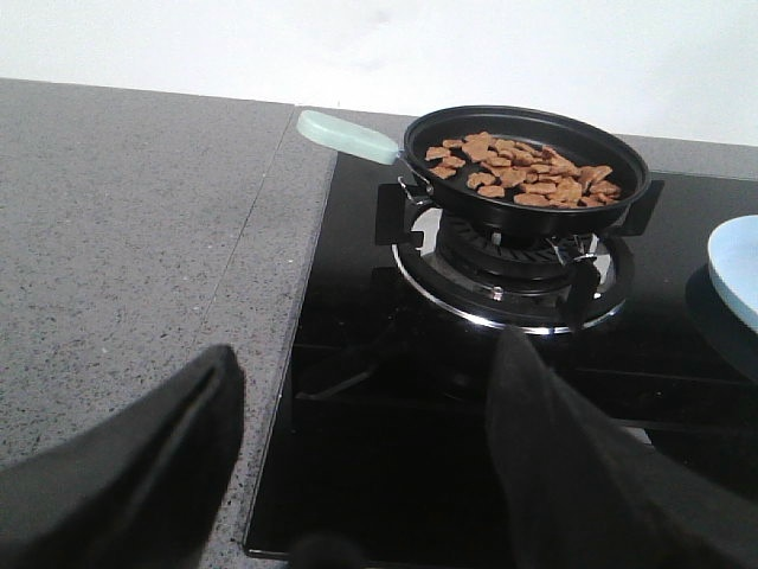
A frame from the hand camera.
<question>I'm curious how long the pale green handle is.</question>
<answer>Probably 62 mm.</answer>
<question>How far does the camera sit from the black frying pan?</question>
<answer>It's 447 mm away.</answer>
